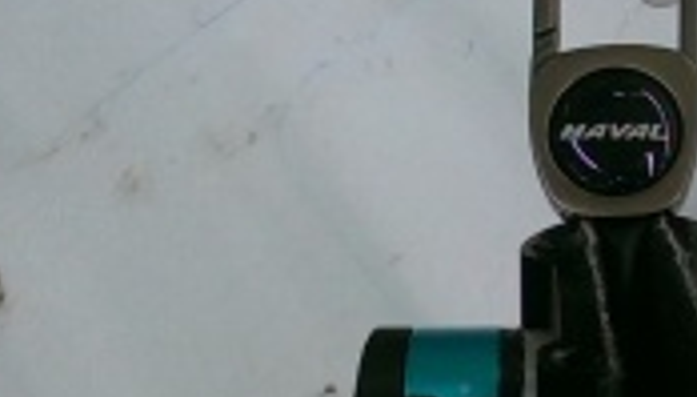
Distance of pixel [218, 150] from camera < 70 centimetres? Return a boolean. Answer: true
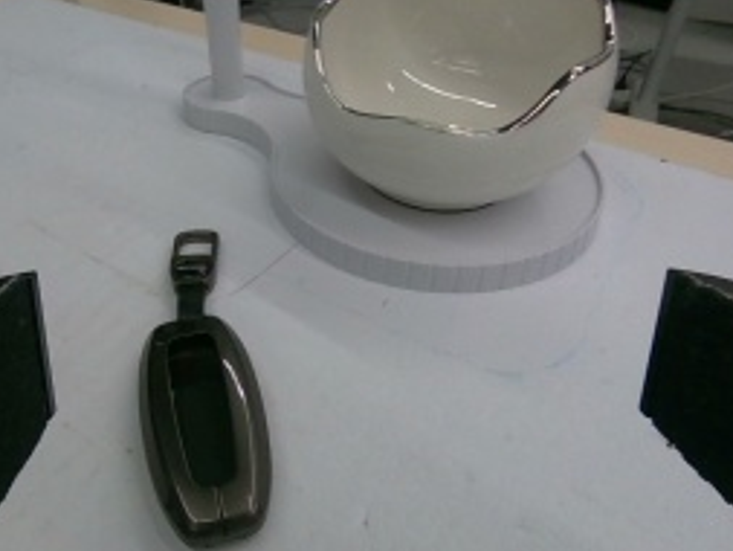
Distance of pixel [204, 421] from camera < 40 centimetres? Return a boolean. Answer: true
